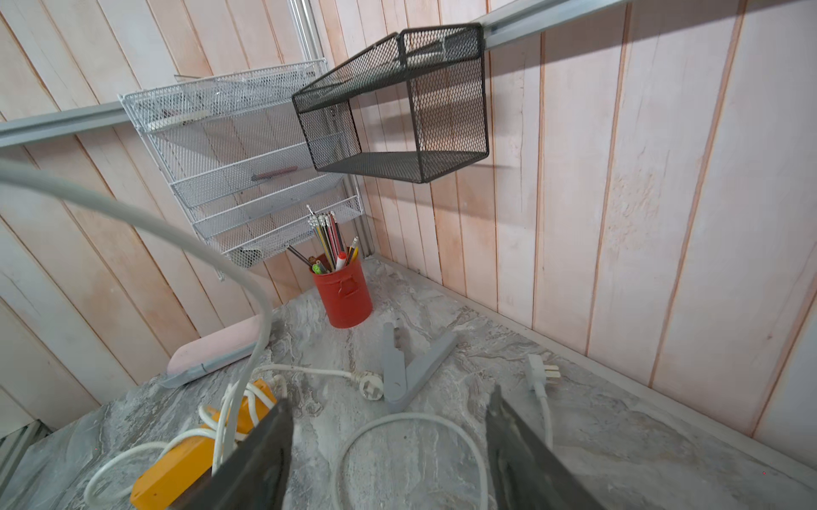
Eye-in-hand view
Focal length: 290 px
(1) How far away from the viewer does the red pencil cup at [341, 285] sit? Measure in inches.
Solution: approximately 20 inches
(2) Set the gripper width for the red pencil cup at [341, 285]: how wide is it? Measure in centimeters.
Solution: approximately 9 centimeters
